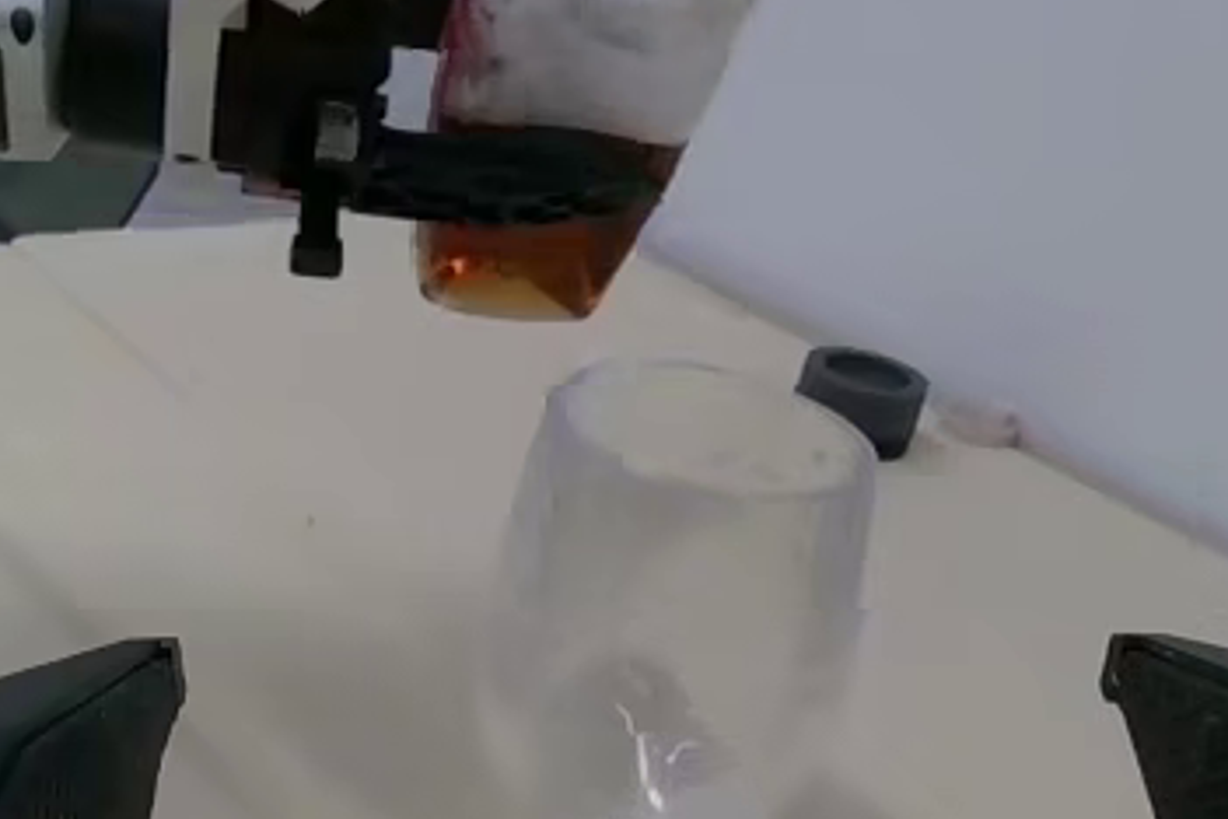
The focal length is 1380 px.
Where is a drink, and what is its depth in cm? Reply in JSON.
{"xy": [481, 271], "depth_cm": 33.6}
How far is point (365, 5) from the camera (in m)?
0.279
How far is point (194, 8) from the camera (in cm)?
26.1
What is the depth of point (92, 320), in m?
0.646
